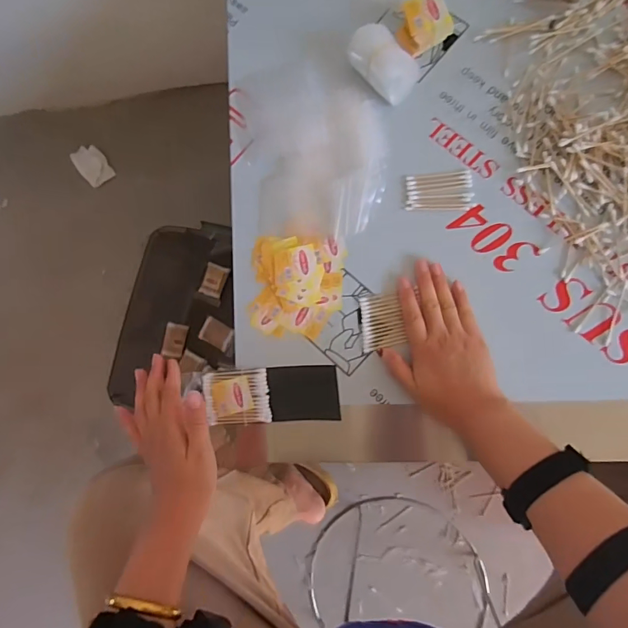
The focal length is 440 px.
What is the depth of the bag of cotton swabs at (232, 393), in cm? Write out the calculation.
Endpoints: (184, 394), (269, 389)
Real size ~ 9.8 cm
Apparent size = sqrt((269 - 184)**2 + (394 - 389)**2) = 85 px
Depth = focal length * real size / apparent size = 440 * 9.8 / 85 = 50.7 cm
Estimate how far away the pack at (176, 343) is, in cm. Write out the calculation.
Endpoints: (178, 324), (170, 358)
Real size ~ 7.9 cm
Apparent size = sqrt((178 - 170)**2 + (358 - 324)**2) = 35 px
Depth = focal length * real size / apparent size = 440 * 7.9 / 35 = 99.3 cm
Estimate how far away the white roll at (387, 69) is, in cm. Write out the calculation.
Endpoints: (355, 31), (410, 91)
Real size ~ 9.5 cm
Apparent size = sqrt((410 - 355)**2 + (91 - 31)**2) = 81 px
Depth = focal length * real size / apparent size = 440 * 9.5 / 81 = 51.6 cm
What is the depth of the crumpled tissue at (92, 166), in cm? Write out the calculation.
Endpoints: (79, 147), (104, 183)
Real size ~ 10.9 cm
Apparent size = sqrt((104 - 79)**2 + (183 - 147)**2) = 44 px
Depth = focal length * real size / apparent size = 440 * 10.9 / 44 = 109.0 cm
